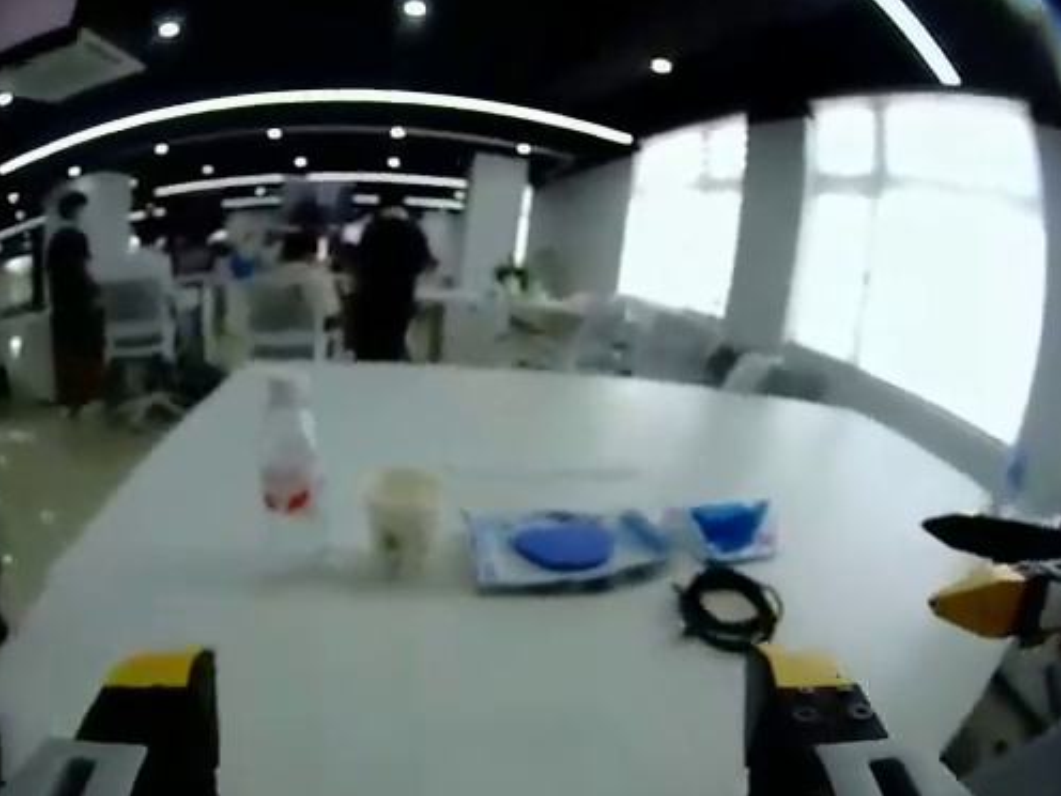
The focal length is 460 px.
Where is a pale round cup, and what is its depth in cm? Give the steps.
Location: (401, 553)
Edge pixels: (403, 469), (403, 574)
Apparent span = 574 - 469 = 105 px
Actual span: about 9.4 cm
Depth = focal length * actual span / apparent span = 460 * 9.4 / 105 = 41.2 cm
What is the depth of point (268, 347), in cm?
238.8
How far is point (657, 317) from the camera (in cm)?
272.2
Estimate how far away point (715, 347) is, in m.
2.364
